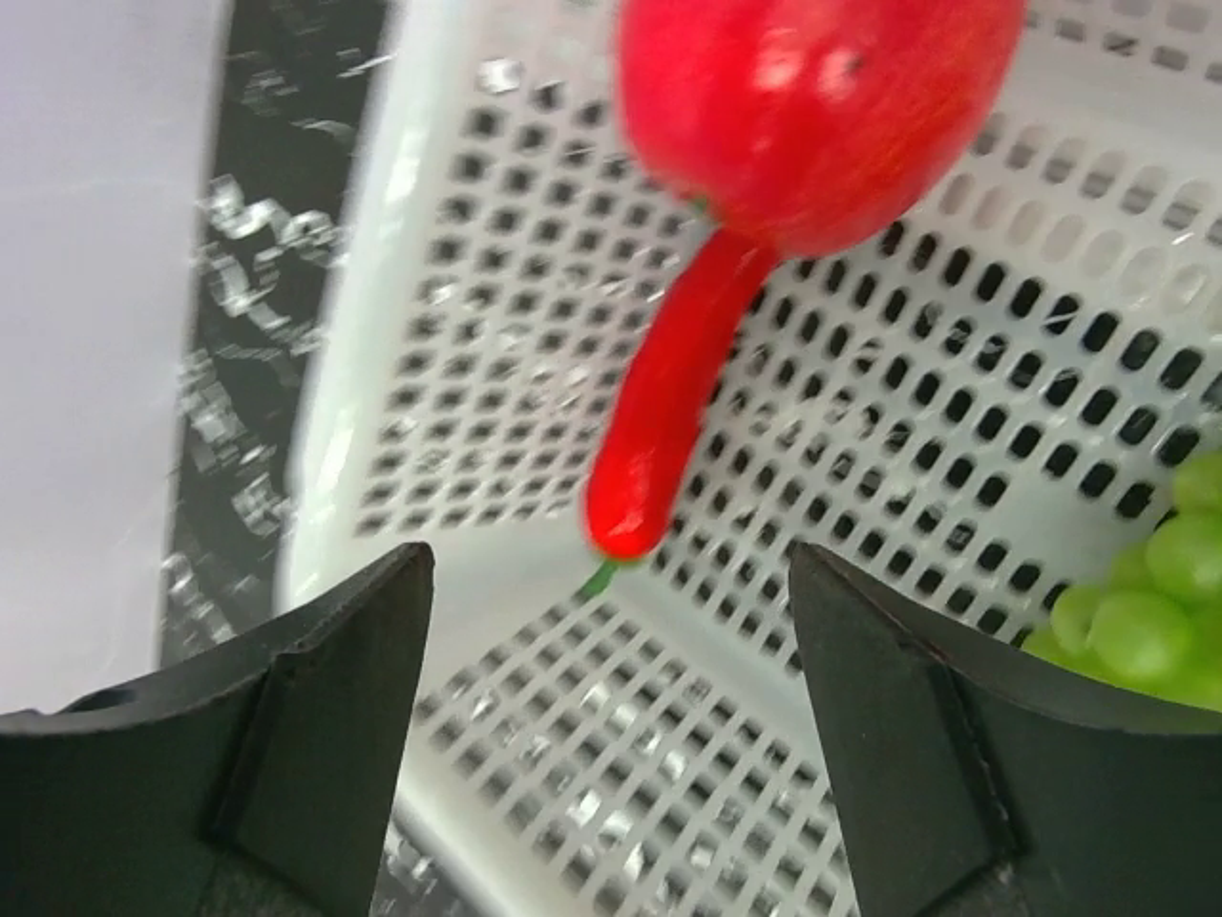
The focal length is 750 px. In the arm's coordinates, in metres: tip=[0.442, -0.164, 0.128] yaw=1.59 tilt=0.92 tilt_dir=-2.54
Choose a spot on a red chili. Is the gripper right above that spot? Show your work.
Red chili: pixel (667, 411)
Spot straight below the gripper: (807, 488)
Gap right in the picture ~ -0.033 m
Gap up in the picture ~ 0.025 m
Picture right, in the arm's axes = (cos(yaw), sin(yaw)) = (cos(1.59), sin(1.59)) = (-0.019, 1.000)
Picture up, in the arm's axes = (-sin(yaw), cos(yaw)) = (-1.000, -0.019)
Move = gap right * picture right + gap up * picture up = -0.033 * (-0.019, 1.000) + 0.025 * (-1.000, -0.019) = (-0.024, -0.033) m
Target = tip + move = (0.442, -0.164) + (-0.024, -0.033) = (0.418, -0.197) m
Distance to move = sqrt((-0.024)**2 + (-0.033)**2) = 0.041 m
Lined up (within 0.02 m)? 0.041 >= 0.02, so no
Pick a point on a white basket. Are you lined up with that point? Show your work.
White basket: pixel (573, 765)
Spot straight below the gripper: (807, 488)
Gap right in the picture ~ -0.048 m
Gap up in the picture ~ -0.080 m
Picture right, in the arm's axes = (cos(yaw), sin(yaw)) = (cos(1.59), sin(1.59)) = (-0.019, 1.000)
Picture up, in the arm's axes = (-sin(yaw), cos(yaw)) = (-1.000, -0.019)
Move = gap right * picture right + gap up * picture up = -0.048 * (-0.019, 1.000) + (-0.080) * (-1.000, -0.019) = (0.081, -0.046) m
Target = tip + move = (0.442, -0.164) + (0.081, -0.046) = (0.523, -0.210) m
Distance to move = sqrt(0.081**2 + (-0.046)**2) = 0.093 m
Lined up (within 0.02 m)? 0.093 >= 0.02, so no
